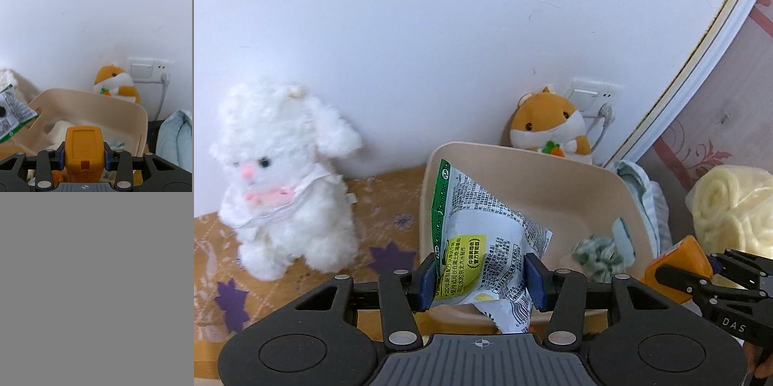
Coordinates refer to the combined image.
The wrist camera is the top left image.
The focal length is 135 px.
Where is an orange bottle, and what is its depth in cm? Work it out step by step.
Pixel: (85, 146)
Edge pixels: (64, 154), (104, 154)
Apparent size = 104 − 64 = 40 px
Actual size ≈ 3.3 cm
Depth = focal length × actual size ÷ apparent size = 135 × 3.3 ÷ 40 = 11.1 cm
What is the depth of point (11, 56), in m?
0.380
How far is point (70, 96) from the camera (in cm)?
38.5
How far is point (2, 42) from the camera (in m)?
0.338
